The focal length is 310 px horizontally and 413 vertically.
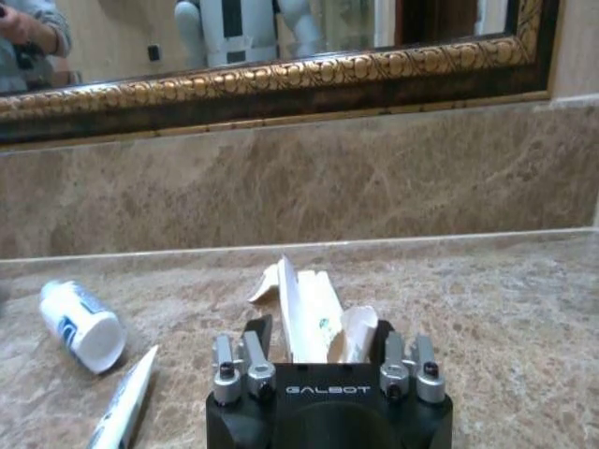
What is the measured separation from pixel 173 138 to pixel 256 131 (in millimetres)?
112

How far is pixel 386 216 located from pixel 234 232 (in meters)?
0.207

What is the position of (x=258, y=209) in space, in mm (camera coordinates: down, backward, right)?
(-22, -414, -58)

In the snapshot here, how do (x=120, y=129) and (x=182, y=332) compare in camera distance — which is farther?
(x=120, y=129)

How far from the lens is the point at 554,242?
365 mm

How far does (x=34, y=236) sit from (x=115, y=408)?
15.31 inches

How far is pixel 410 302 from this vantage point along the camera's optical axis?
295mm

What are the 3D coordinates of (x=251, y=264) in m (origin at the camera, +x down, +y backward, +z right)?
(0.032, -0.389, -0.064)

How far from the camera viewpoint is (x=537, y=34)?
0.334m

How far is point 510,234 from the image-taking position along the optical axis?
0.388 m

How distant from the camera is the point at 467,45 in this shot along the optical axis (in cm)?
33.9

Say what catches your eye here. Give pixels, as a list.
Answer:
- wrappers [304, 295]

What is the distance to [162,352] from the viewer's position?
270mm

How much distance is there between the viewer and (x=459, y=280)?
1.048ft

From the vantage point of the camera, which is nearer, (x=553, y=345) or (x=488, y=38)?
(x=553, y=345)

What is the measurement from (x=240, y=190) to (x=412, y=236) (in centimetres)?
23.4

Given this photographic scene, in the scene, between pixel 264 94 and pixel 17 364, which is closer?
pixel 17 364

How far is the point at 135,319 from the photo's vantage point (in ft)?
1.026
